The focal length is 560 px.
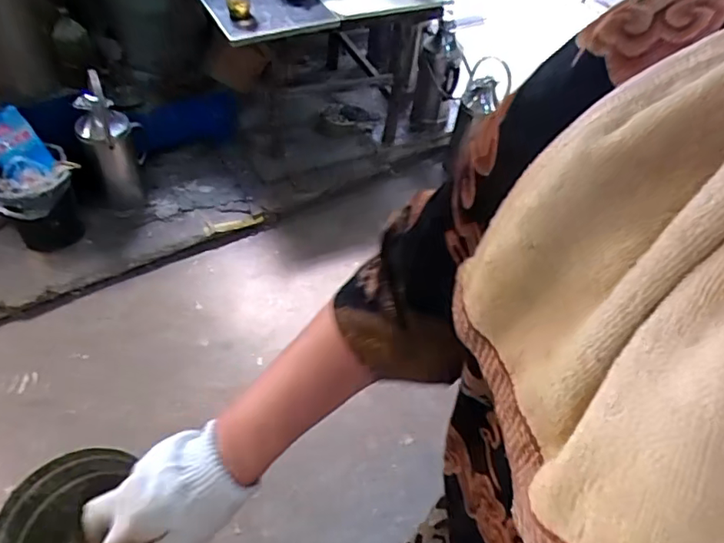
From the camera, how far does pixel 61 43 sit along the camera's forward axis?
1447mm

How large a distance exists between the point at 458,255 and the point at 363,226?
56.04 inches

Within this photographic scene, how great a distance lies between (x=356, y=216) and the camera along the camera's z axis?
5.755 feet

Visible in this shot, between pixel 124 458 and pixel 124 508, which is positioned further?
pixel 124 458

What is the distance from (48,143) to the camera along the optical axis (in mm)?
1519

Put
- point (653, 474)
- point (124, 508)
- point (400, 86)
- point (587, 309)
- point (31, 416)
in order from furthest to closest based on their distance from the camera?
point (400, 86)
point (31, 416)
point (124, 508)
point (587, 309)
point (653, 474)

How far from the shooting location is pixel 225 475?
0.433 m

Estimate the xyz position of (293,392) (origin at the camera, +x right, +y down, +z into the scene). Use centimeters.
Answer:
(-5.6, 9.7, 44.7)

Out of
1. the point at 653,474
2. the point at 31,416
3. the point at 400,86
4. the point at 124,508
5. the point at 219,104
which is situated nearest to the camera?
the point at 653,474

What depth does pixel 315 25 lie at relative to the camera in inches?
55.32

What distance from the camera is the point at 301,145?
1.742 meters

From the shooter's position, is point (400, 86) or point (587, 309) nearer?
point (587, 309)

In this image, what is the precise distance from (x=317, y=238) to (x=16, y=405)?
0.910 m

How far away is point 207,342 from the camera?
149.5 centimetres

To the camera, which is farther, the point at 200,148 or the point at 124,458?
the point at 200,148

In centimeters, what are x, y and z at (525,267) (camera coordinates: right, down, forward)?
(6.6, -0.2, 22.9)

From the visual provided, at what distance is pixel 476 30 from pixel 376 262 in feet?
6.957

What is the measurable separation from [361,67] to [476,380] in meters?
1.823

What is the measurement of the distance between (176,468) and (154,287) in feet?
3.895

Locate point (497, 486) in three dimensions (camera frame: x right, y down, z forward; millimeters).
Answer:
(70, 111, 290)

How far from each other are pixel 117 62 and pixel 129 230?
473 mm

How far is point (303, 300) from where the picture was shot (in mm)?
1576

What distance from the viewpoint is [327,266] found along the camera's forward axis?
1662mm
